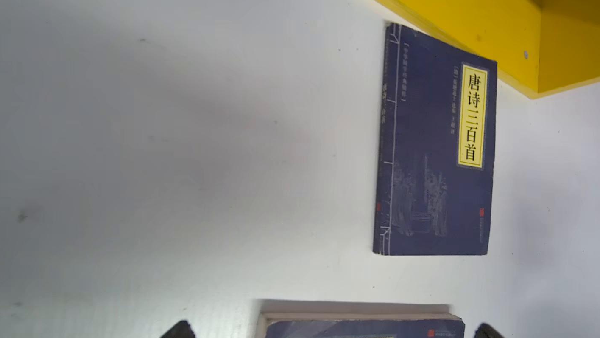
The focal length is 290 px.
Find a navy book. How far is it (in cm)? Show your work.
Pixel: (437, 119)
Opposite edges: (430, 254), (442, 42)
Size in the image = sqrt((442 - 430)^2 + (254 - 42)^2) = 212 px
Actual size ≈ 18.7 cm
Depth = focal length * actual size / size in the image = 290 * 18.7 / 212 = 25.6 cm
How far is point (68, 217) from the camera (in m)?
0.14
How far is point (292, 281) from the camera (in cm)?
19.8
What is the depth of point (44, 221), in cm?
13.9
